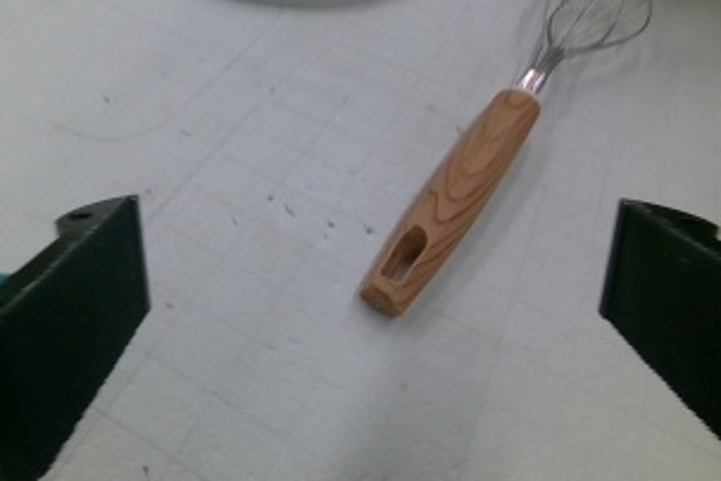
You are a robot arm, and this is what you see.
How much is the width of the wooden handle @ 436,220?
2.1 centimetres.
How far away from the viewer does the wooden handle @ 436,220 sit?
17.9 centimetres.
